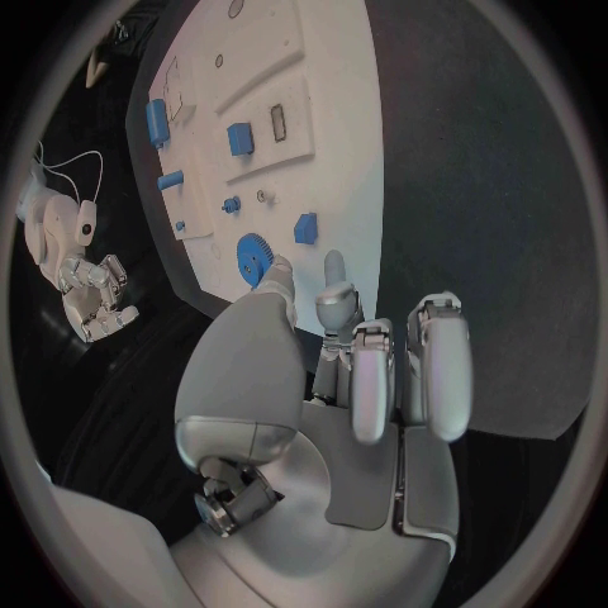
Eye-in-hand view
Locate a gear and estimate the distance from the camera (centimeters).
(x=253, y=257), 19 cm
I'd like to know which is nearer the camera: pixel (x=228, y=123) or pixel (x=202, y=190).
Pixel (x=228, y=123).
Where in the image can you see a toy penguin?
Not in frame.
